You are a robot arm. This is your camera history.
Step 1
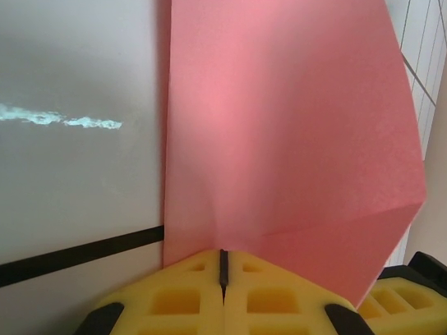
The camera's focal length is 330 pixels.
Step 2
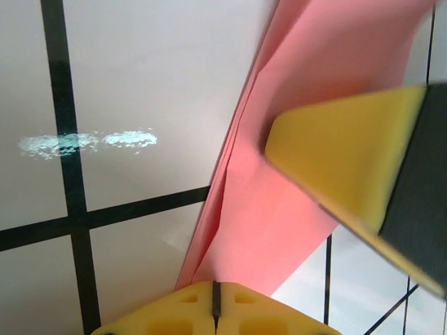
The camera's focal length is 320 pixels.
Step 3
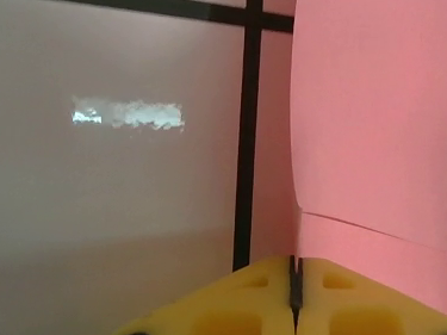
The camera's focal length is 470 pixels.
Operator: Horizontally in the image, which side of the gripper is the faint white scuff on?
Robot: left
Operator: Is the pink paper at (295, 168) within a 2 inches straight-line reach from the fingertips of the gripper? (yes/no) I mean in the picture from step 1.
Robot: yes
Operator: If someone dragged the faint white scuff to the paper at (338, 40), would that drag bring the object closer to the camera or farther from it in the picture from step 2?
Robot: farther
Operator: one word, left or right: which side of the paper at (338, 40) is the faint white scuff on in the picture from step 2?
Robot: left
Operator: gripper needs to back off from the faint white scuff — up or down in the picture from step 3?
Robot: down
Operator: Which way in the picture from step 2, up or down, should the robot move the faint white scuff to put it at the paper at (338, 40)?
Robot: up
